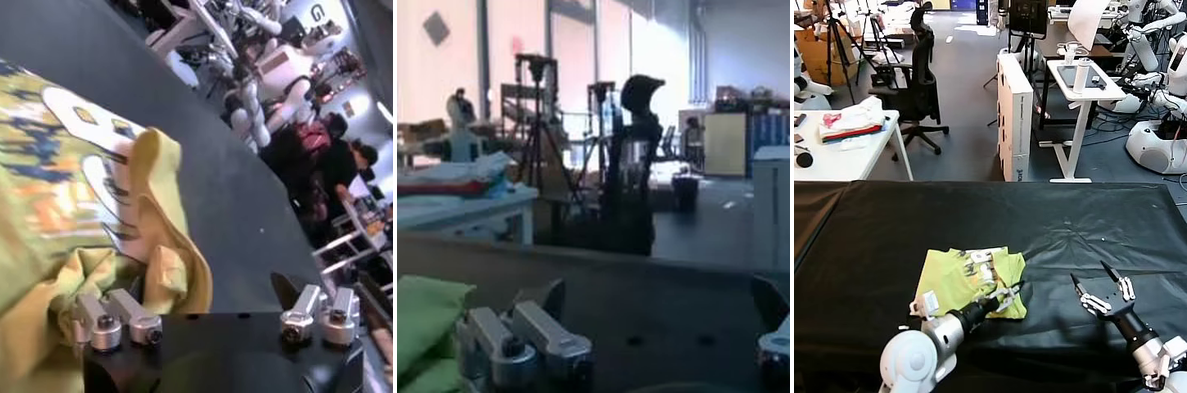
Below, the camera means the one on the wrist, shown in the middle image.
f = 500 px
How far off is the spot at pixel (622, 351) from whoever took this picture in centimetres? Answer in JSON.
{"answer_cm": 43}
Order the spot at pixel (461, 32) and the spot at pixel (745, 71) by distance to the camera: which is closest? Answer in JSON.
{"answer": "spot at pixel (461, 32)"}
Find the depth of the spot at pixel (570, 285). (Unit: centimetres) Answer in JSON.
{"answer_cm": 60}
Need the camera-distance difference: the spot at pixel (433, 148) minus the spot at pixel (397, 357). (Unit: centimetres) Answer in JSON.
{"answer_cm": 284}
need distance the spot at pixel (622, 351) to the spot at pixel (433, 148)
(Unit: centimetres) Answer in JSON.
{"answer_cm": 295}
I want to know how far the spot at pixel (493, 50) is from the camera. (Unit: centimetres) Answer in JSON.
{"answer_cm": 584}
